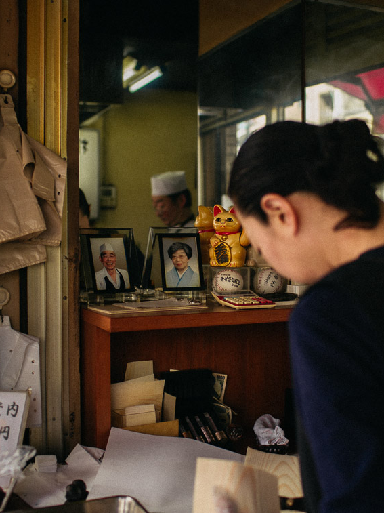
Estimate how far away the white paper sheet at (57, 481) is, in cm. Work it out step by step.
Edges: (14, 491), (104, 453)
Actual size parallel to the image plane ≈ 26.8 cm
Size in the image = √((104 - 14)² + (491 - 453)²) = 98 px
Focal length ≈ 570 px
Distance = focal length × actual size / size in the image = 570 × 26.8 / 98 = 155.9 cm
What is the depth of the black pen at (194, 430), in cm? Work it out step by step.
Edges: (184, 417), (202, 442)
Actual size parallel to the image plane ≈ 9.7 cm
Size in the image = √((202 - 184)² + (442 - 417)²) = 31 px
Distance = focal length × actual size / size in the image = 570 × 9.7 / 31 = 178.4 cm
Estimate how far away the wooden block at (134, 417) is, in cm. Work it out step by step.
Edges: (111, 419), (156, 413)
Actual size parallel to the image plane ≈ 13.7 cm
Size in the image = √((156 - 111)² + (419 - 413)²) = 45 px
Distance = focal length × actual size / size in the image = 570 × 13.7 / 45 = 173.5 cm
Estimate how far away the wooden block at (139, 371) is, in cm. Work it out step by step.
Edges: (125, 371), (153, 369)
Actual size parallel to the image plane ≈ 9.1 cm
Size in the image = √((153 - 125)² + (371 - 369)²) = 28 px
Distance = focal length × actual size / size in the image = 570 × 9.1 / 28 = 185.2 cm
